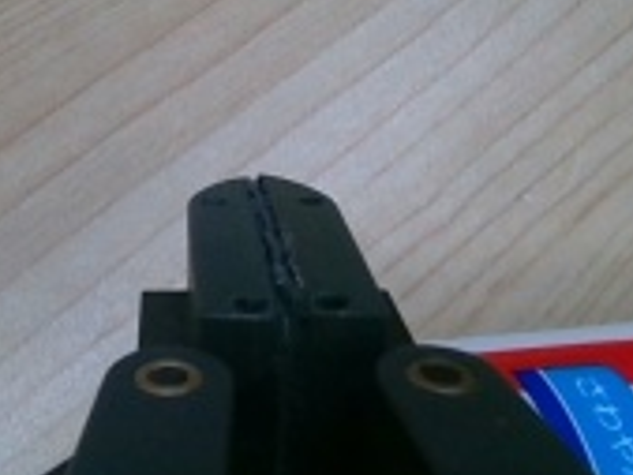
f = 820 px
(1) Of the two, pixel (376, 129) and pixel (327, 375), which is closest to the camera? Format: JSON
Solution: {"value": "pixel (327, 375)"}
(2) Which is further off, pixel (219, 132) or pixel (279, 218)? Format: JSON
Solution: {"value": "pixel (219, 132)"}
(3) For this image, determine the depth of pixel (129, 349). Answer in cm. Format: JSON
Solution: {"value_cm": 13.2}
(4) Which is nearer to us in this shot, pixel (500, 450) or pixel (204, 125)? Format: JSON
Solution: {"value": "pixel (500, 450)"}
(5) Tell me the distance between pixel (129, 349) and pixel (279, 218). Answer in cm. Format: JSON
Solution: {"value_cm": 5.0}
